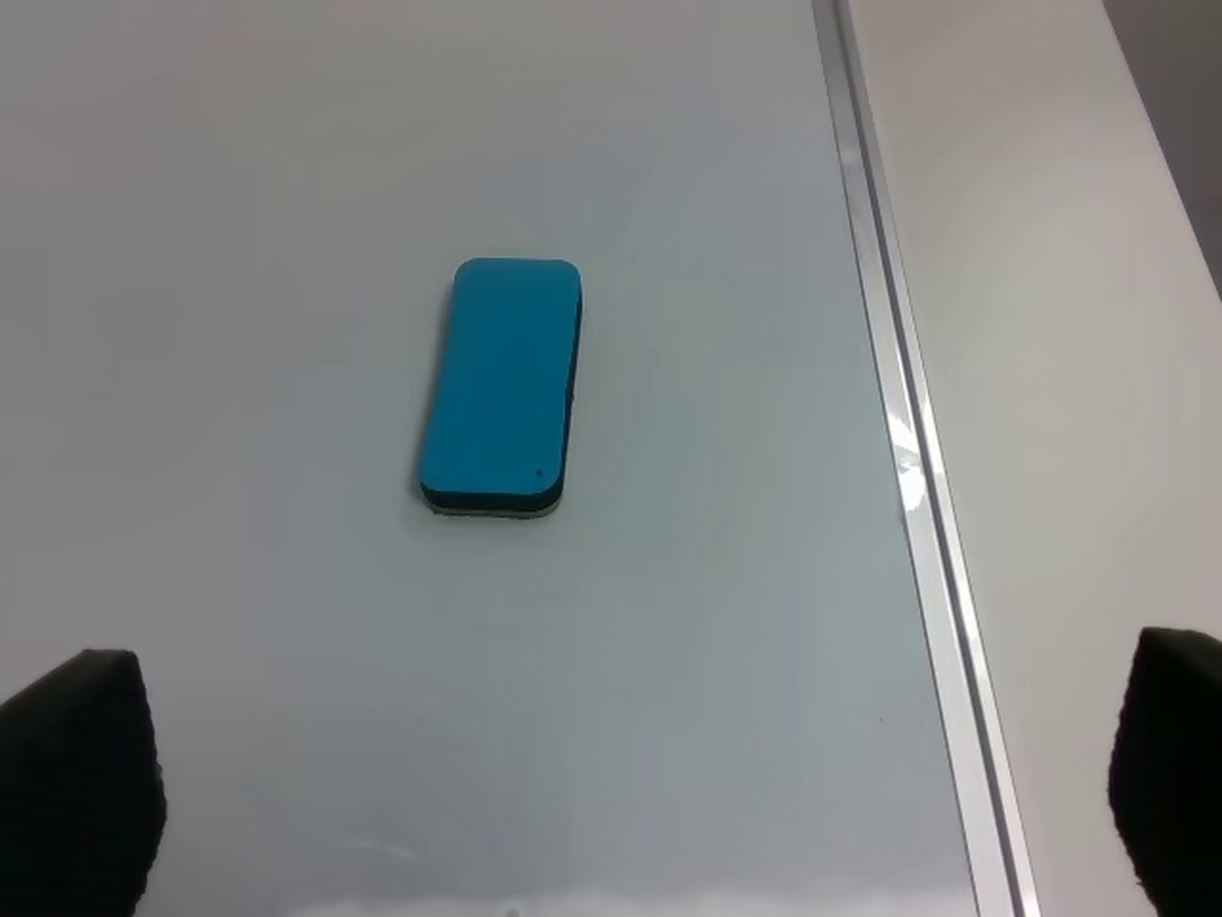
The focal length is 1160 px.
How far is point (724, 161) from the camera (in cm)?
51.8
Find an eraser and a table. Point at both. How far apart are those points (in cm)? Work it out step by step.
Eraser: at (499, 386), depth ≈ 42.8 cm
Table: at (1072, 381), depth ≈ 46.0 cm
Difference in the image plane ≈ 22.2 cm
Depth difference = 46.0 - 42.8 = 3.2 cm
Total distance = √(difference in the image plane² + depth difference²) = √(22.2² + 3.2²) = 22.4 cm
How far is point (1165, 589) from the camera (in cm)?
41.2
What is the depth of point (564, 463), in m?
0.424
